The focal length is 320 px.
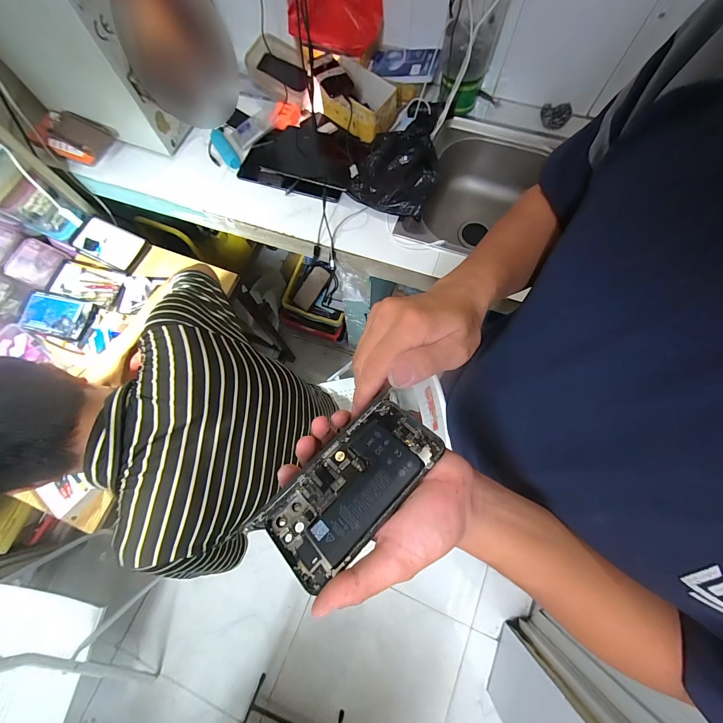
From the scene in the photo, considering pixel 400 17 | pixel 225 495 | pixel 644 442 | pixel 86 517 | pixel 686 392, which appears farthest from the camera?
pixel 400 17

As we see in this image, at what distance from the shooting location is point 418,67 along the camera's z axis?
76.9 cm

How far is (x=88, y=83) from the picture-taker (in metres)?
0.659

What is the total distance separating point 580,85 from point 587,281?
0.823 metres

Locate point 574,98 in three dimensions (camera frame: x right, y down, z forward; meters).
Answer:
(0.501, -0.619, 0.753)

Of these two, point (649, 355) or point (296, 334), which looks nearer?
point (649, 355)

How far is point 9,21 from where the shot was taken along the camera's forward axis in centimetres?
56.6

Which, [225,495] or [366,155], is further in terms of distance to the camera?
[366,155]

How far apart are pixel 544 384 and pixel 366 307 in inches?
29.04

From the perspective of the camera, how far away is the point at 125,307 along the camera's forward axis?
786 millimetres

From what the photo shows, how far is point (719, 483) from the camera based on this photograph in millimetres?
172

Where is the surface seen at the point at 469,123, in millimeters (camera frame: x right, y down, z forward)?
(278, -610, 821)

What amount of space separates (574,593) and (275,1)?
3.775ft

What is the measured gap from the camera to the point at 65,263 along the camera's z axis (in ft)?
2.659

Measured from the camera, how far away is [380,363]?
23.3 centimetres

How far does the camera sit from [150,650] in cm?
113.6

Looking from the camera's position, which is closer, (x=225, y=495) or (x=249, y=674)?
(x=225, y=495)

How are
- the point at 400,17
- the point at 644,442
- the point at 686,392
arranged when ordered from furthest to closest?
the point at 400,17
the point at 644,442
the point at 686,392

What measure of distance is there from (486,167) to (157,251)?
89.8cm

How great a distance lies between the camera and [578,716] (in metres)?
0.737

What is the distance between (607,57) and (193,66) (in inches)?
36.13

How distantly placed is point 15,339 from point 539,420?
3.396 ft

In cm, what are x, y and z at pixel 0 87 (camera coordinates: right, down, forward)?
(-75.9, -57.5, 67.2)
